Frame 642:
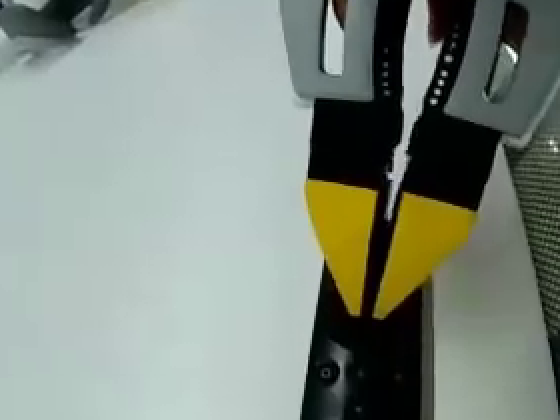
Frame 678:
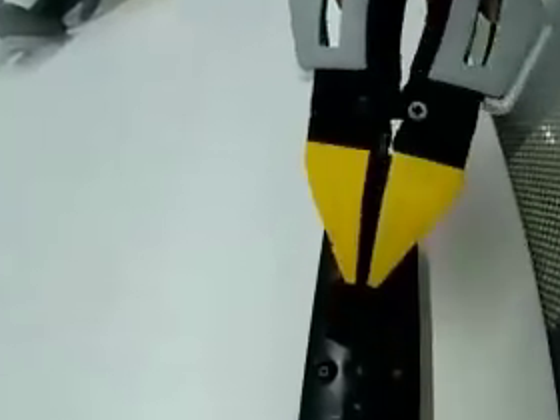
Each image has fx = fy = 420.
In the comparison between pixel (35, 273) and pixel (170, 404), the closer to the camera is pixel (170, 404).
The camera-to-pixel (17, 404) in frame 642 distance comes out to 15 centimetres.
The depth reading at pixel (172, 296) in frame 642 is 18 centimetres.
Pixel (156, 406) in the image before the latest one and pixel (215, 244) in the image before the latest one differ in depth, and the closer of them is pixel (156, 406) in the image before the latest one.
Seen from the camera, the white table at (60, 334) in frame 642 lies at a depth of 17 centimetres.
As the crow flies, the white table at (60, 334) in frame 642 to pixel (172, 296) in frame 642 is 6 centimetres.
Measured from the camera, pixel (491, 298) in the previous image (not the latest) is 15 centimetres away.
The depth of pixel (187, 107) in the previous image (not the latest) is 29 centimetres.
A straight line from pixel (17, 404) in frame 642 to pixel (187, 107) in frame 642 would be 21 centimetres long.
